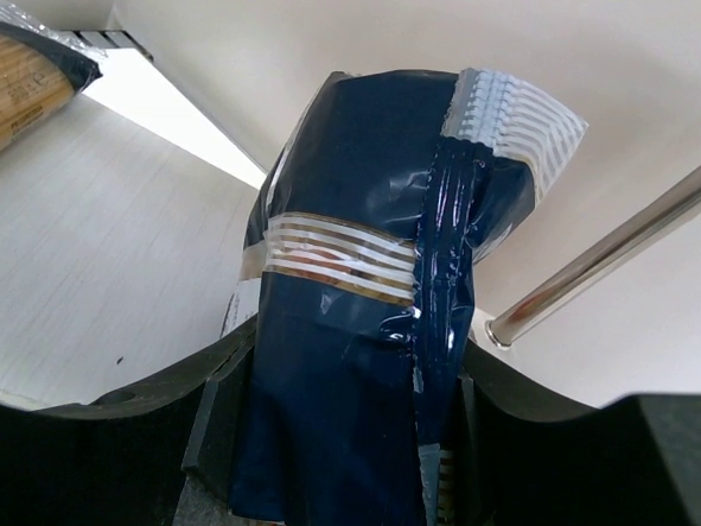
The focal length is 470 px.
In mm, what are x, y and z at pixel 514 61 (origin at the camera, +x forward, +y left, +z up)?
(374, -135, 167)

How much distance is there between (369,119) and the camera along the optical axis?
3.94 inches

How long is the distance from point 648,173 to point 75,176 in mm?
415

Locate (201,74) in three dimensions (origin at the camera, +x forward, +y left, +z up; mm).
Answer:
(502, 161, 203)

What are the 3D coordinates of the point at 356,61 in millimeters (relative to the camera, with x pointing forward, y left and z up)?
(429, -6, 188)

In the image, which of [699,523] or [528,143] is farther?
[528,143]

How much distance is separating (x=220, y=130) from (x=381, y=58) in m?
0.18

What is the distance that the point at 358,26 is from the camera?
0.41 metres

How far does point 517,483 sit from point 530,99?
0.256ft

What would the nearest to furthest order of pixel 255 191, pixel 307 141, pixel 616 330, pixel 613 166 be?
pixel 307 141 < pixel 255 191 < pixel 613 166 < pixel 616 330

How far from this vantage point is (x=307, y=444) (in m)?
0.09

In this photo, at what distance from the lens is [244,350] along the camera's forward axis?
10.5 centimetres

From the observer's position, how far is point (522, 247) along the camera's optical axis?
43.0 centimetres

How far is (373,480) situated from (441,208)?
0.05m

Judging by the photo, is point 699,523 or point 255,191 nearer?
point 699,523

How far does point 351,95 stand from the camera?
0.10m

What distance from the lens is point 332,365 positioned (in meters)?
0.09

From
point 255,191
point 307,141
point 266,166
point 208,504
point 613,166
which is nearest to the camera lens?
point 208,504

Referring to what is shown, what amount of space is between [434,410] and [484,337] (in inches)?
12.98

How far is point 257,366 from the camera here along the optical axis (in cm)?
9.8

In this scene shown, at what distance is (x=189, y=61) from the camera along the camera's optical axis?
504 millimetres

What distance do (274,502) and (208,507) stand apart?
17 mm

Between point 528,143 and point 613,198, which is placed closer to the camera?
point 528,143
